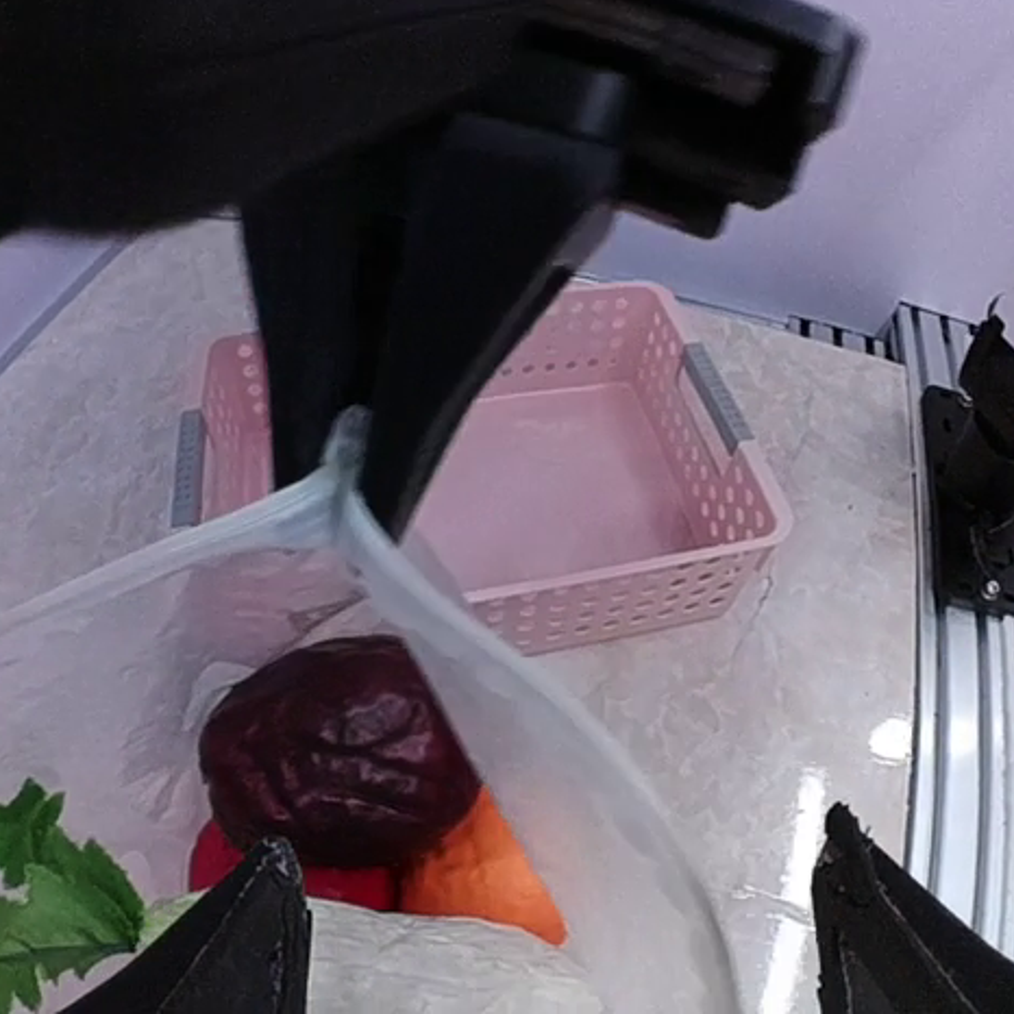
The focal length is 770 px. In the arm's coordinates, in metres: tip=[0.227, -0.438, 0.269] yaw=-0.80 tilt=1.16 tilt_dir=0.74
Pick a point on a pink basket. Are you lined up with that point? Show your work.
Pink basket: pixel (612, 590)
Going straight down, the gripper lands at: (522, 988)
Error right in the image ≈ 0.040 m
Error up in the image ≈ 0.173 m
Image right, in the arm's axes = (cos(yaw), sin(yaw)) = (cos(-0.80), sin(-0.80)) = (0.697, -0.717)
Image up, in the arm's axes = (-sin(yaw), cos(yaw)) = (0.717, 0.697)
Move = error right × image right + error up × image up = 0.040 × (0.697, -0.717) + 0.173 × (0.717, 0.697) = (0.152, 0.092) m
New position = tip + move = (0.227, -0.438) + (0.152, 0.092) = (0.379, -0.346) m
Length of the move = √(0.152² + 0.092²) = 0.178 m
Lined up (within 0.02 m)? 0.178 ≥ 0.02, so no
